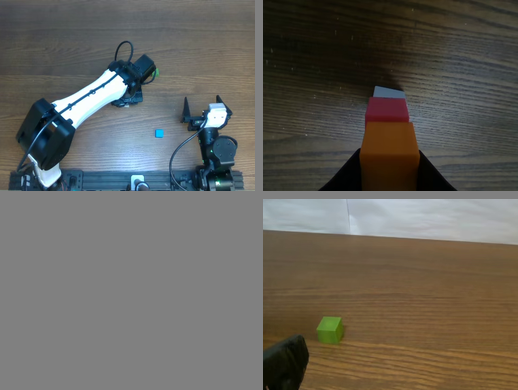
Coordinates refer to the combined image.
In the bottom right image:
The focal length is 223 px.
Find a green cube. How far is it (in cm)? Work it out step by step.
Location: (330, 329)
Opposite edges: (330, 316), (330, 343)
Apparent span = 343 − 316 = 27 px
Actual span ≈ 3.7 cm
Depth = focal length × actual span / apparent span = 223 × 3.7 / 27 = 30.6 cm
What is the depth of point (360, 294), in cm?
41.7
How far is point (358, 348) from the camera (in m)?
0.309
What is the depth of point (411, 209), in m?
0.607
